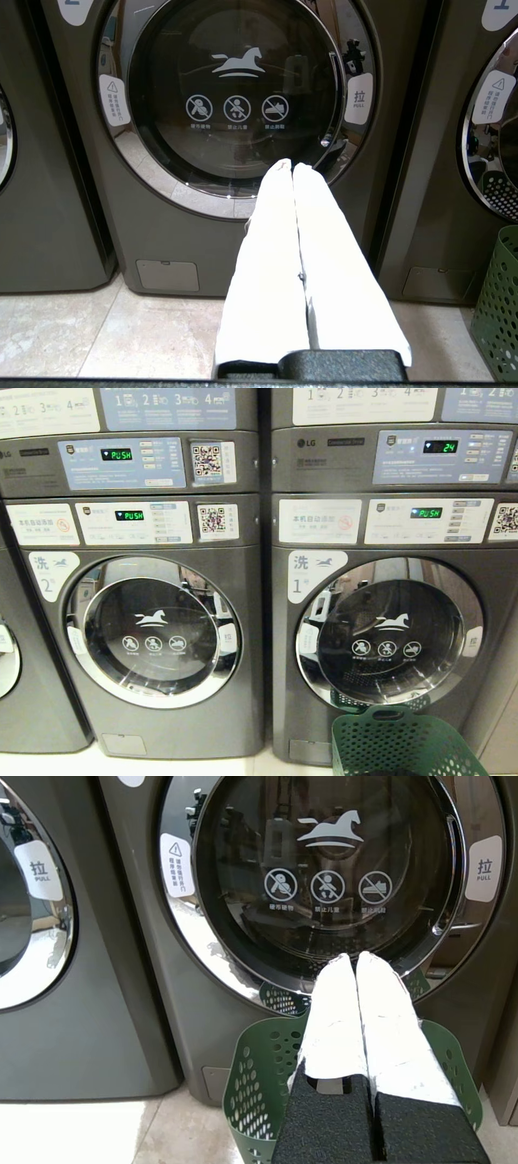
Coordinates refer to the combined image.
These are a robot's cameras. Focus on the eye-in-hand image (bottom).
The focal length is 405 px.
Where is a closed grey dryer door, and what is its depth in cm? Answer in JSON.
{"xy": [326, 875], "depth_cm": 61.8}
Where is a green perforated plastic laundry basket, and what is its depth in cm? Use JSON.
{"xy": [250, 1081], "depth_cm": 73.9}
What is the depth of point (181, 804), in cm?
56.8
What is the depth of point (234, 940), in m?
0.678
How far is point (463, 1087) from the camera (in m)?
0.651
